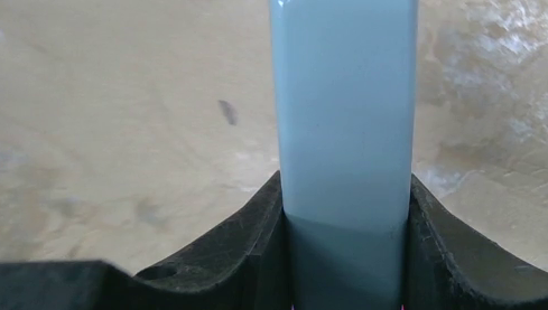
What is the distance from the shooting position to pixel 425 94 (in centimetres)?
21.7

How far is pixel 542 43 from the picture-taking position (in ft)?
0.63

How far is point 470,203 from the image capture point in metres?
0.22

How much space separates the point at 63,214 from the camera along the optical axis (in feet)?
1.01

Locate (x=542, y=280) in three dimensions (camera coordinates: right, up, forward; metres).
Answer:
(0.039, -0.019, 0.067)

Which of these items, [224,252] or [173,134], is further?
[173,134]

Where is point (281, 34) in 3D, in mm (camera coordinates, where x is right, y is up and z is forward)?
(2, 21, 86)

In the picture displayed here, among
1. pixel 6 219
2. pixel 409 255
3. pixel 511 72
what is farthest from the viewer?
pixel 6 219

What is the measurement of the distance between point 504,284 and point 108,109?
25.3 centimetres

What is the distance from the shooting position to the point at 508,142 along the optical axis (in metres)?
0.21

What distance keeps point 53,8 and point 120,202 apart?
4.42 inches

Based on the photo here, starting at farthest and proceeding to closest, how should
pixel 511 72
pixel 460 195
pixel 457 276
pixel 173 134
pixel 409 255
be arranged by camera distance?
pixel 173 134 > pixel 460 195 > pixel 511 72 > pixel 409 255 > pixel 457 276

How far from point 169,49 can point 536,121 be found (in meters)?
0.18

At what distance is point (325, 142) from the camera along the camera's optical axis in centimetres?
9.6

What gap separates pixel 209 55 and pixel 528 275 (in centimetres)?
20.9

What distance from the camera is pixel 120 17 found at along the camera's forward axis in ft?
0.88

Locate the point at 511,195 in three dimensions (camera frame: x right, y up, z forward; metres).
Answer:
(0.109, -0.019, 0.212)

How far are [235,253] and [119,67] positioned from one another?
211 millimetres

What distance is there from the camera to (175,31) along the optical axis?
0.26 meters

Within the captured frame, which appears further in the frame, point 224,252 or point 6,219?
point 6,219

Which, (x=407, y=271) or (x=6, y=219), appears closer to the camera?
(x=407, y=271)

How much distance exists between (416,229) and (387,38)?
0.139ft

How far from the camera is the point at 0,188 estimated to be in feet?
1.06
